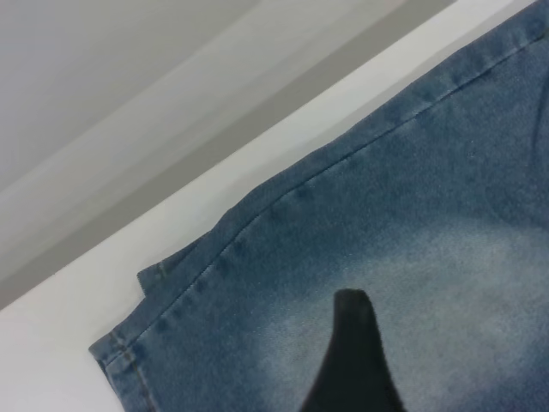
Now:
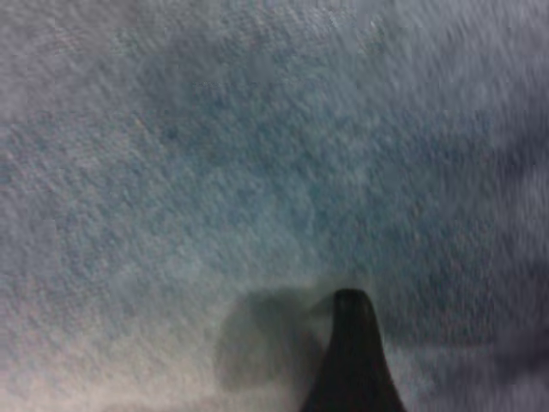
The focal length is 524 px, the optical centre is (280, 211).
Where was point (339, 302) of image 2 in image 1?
on the gripper
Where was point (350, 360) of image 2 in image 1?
on the gripper
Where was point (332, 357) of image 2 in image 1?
on the gripper
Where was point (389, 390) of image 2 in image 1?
on the gripper
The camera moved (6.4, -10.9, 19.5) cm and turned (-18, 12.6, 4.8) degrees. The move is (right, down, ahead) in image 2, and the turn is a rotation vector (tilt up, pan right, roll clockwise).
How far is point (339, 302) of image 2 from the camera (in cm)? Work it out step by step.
Match in image 1: it moves with the camera, so can't triangulate
Depth by eye ≈ 11.9 cm
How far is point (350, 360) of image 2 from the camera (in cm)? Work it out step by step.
Match in image 1: it moves with the camera, so can't triangulate
Depth by eye ≈ 9.4 cm
